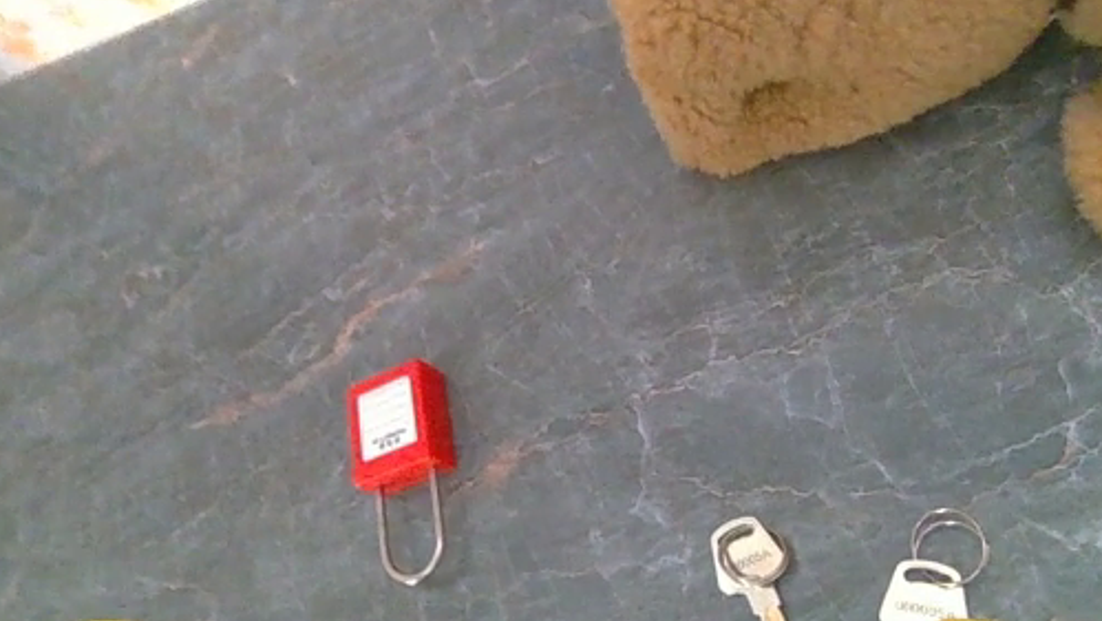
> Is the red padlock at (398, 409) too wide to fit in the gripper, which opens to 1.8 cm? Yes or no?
Yes
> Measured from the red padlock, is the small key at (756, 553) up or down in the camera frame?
Down
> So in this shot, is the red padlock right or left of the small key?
Left
